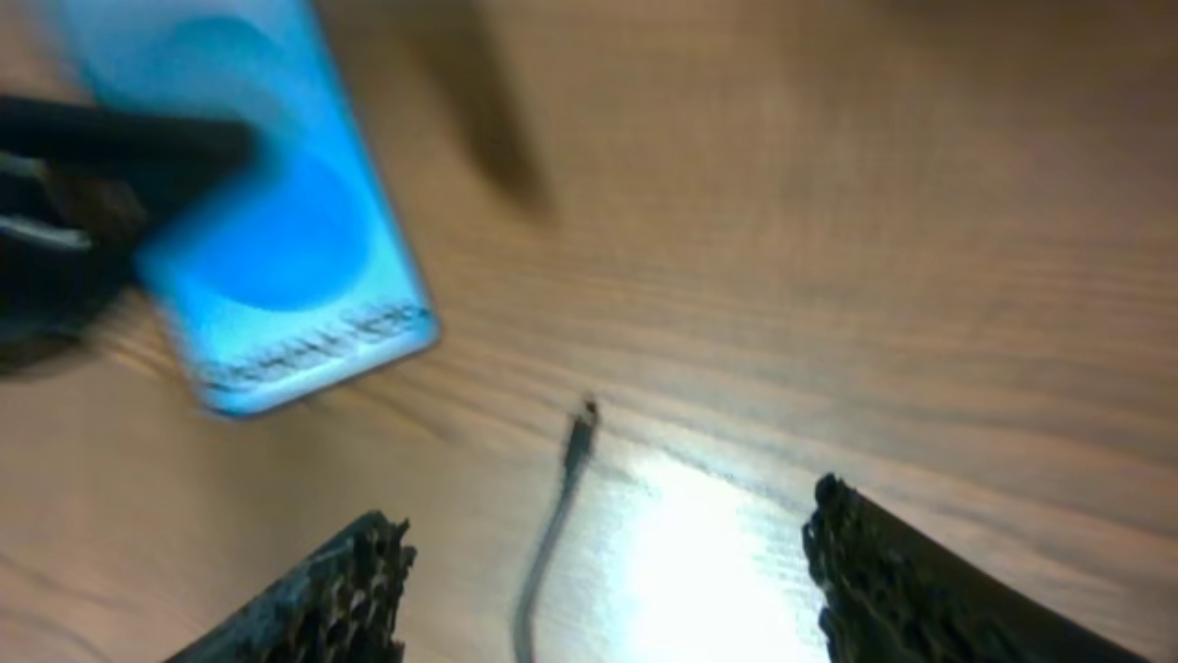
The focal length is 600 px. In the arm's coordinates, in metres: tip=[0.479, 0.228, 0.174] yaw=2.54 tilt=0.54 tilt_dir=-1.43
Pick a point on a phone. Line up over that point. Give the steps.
Phone: at (280, 275)
Spot straight below the gripper: (738, 395)
Gap right in the picture: about -0.135 m
Gap up in the picture: about 0.048 m
Picture right, in the arm's axes = (cos(yaw), sin(yaw)) = (cos(2.54), sin(2.54)) = (-0.824, 0.566)
Picture up, in the arm's axes = (-sin(yaw), cos(yaw)) = (-0.566, -0.824)
Move = gap right * picture right + gap up * picture up = -0.135 * (-0.824, 0.566) + 0.048 * (-0.566, -0.824) = (0.084, -0.116) m
Goal = tip + move = (0.479, 0.228) + (0.084, -0.116) = (0.563, 0.112) m
Length of the move = sqrt(0.084^2 + (-0.116)^2) = 0.143 m
Lined up already (within 0.02 m)? 0.143 >= 0.02, so no
